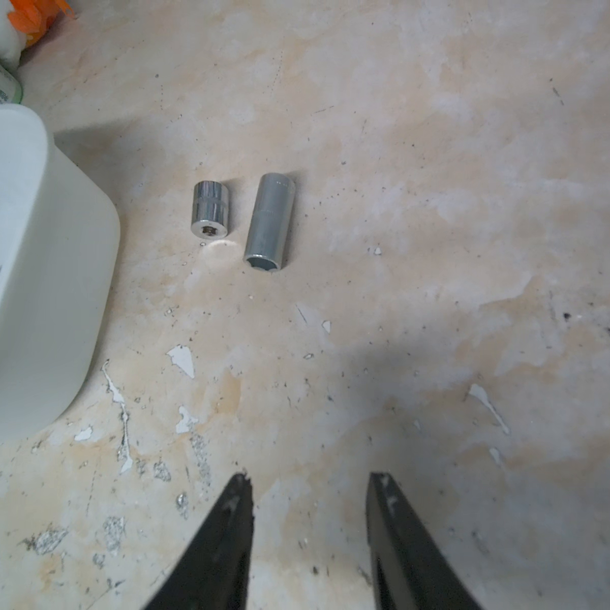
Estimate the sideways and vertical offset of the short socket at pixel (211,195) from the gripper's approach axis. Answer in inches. left: 1.9, up: 2.0
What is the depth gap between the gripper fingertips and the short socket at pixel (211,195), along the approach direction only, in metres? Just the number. 0.128
